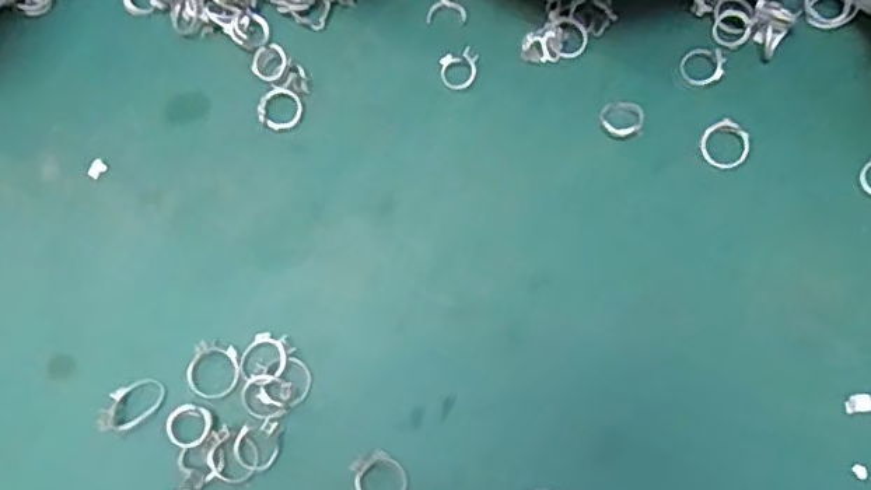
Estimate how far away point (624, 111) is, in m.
0.388
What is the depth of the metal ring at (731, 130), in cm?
38.4
